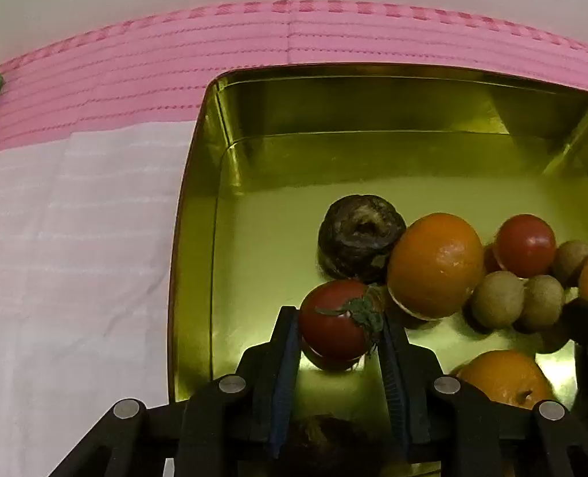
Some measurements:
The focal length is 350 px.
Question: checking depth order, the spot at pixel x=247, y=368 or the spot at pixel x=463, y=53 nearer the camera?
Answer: spot at pixel x=247, y=368

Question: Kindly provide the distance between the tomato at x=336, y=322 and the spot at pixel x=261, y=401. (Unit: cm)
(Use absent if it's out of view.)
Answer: 3.7

